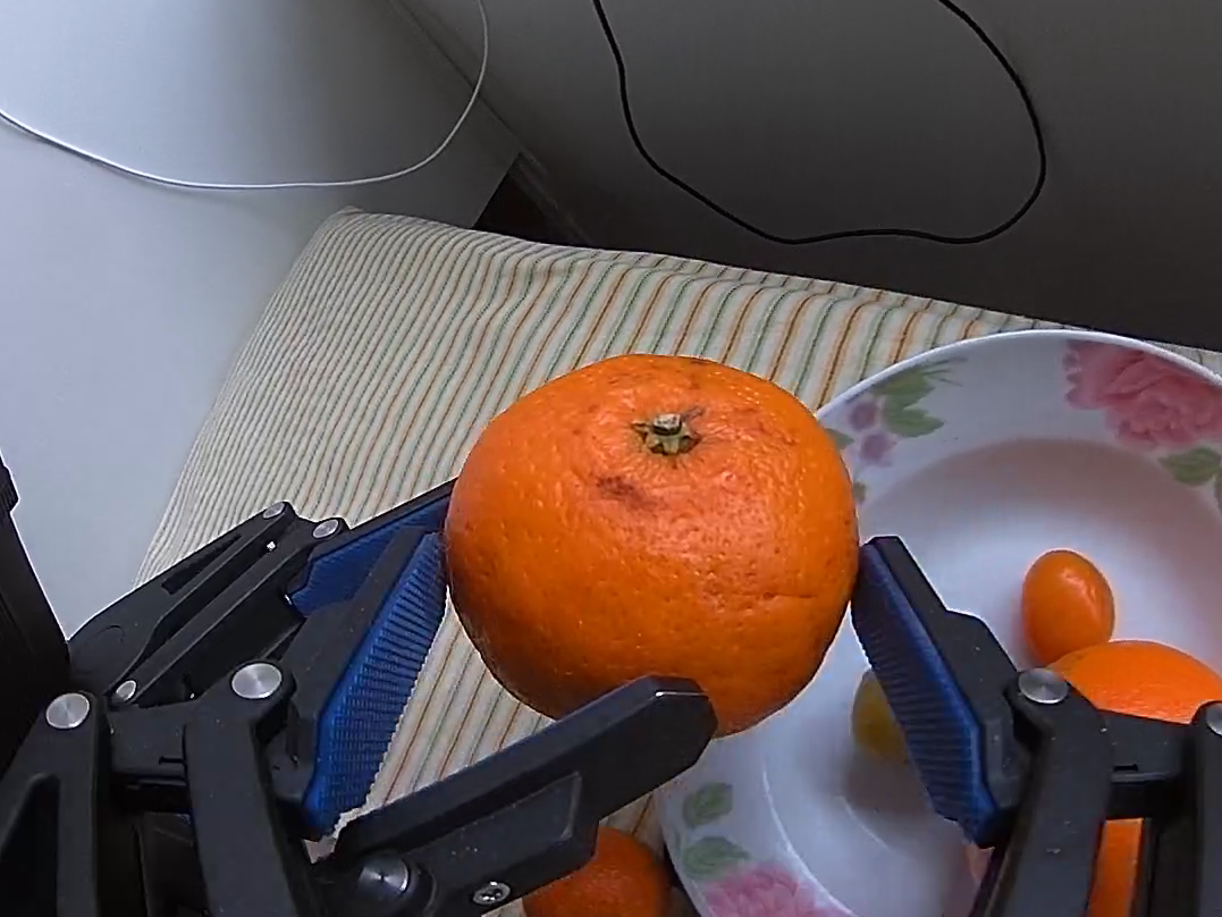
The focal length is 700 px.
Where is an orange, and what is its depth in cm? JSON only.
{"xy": [645, 514], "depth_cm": 9.9}
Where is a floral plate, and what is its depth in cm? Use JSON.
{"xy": [991, 452], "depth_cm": 16.0}
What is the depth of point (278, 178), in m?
0.415
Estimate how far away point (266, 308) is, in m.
0.422
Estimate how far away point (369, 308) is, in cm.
35.3
